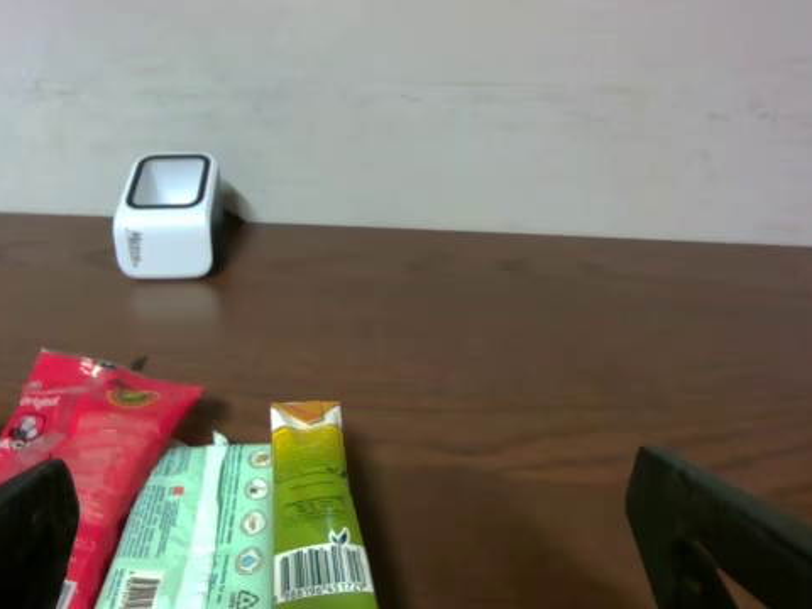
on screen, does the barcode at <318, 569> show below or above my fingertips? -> Below.
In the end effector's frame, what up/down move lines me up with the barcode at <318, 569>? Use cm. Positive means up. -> -10.0
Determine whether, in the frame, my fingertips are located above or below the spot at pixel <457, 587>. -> Above.
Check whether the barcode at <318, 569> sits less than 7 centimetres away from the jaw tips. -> No.
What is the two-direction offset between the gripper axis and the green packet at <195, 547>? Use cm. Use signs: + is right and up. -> (-6.7, -13.4)
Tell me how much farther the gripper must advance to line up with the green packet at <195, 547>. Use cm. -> 10.8
